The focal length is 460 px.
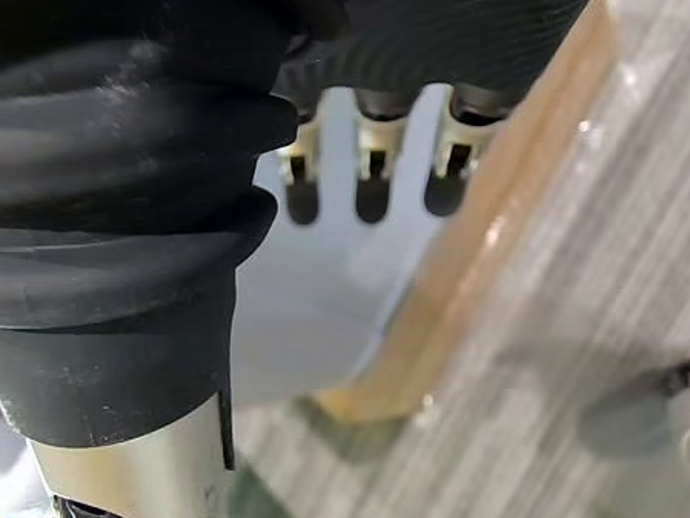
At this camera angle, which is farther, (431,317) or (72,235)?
(431,317)

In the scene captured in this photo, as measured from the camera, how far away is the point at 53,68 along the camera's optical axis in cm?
4.3

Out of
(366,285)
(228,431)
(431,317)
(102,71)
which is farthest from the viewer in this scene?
(431,317)

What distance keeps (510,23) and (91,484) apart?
10.1 centimetres

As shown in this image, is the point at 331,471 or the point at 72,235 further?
the point at 331,471

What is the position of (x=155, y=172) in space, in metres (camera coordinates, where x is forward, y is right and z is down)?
(0.049, -0.020, -0.009)

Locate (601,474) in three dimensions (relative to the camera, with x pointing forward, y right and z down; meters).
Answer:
(0.517, 0.276, 0.233)

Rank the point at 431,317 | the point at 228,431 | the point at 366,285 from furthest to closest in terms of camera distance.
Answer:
the point at 431,317 > the point at 366,285 > the point at 228,431

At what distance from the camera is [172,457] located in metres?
0.068

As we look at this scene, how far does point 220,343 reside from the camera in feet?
0.231

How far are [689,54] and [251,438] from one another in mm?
774

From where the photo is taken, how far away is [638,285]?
530 mm

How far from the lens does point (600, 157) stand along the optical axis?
565mm

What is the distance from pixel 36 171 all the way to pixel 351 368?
439 mm

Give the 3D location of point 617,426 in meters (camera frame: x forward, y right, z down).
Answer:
(0.517, 0.290, 0.180)

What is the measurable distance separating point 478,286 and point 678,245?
0.204 metres

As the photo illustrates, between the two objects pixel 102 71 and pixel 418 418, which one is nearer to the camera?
pixel 102 71

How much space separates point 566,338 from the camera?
1.823ft

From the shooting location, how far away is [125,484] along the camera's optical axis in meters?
0.066

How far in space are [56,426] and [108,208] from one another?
0.034 m

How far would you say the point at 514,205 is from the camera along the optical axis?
1.936 feet

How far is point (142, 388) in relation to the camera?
6.1 centimetres
